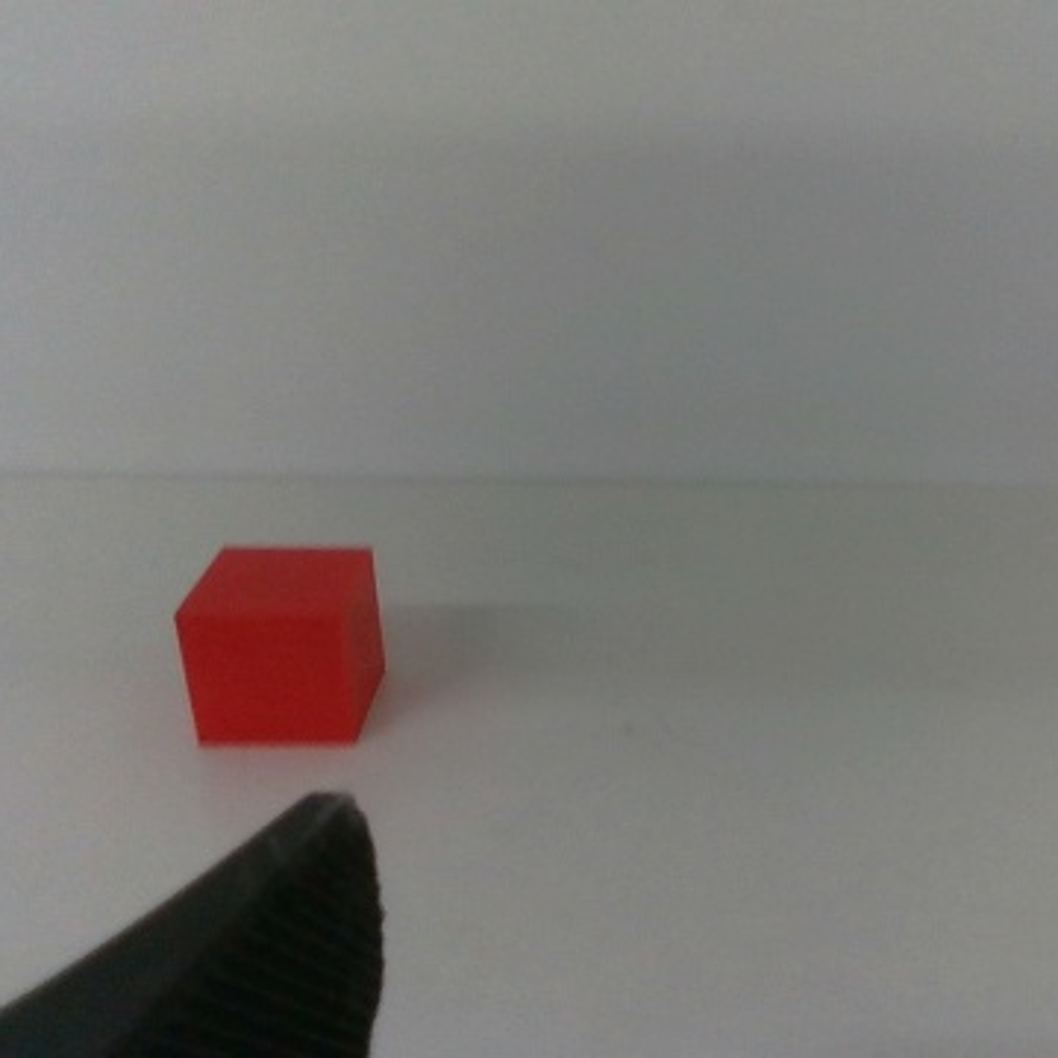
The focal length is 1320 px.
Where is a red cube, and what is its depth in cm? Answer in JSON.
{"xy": [277, 618], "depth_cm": 43.0}
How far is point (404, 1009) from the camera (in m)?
0.339
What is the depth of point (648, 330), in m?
0.625
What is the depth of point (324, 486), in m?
0.653
